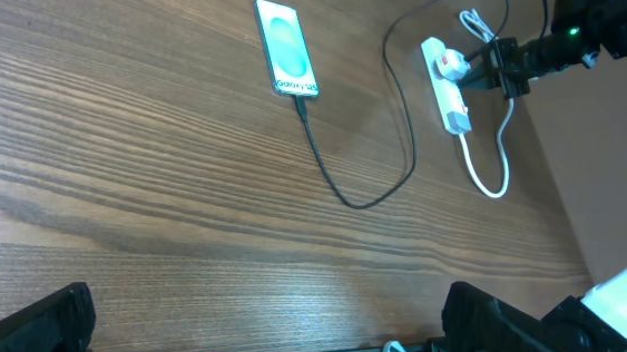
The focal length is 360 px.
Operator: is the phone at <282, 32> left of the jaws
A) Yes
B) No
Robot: B)
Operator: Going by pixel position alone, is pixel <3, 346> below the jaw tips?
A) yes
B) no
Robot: A)
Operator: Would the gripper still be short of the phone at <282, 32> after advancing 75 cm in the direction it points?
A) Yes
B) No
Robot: B)
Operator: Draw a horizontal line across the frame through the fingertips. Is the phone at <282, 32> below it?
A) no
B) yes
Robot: A)
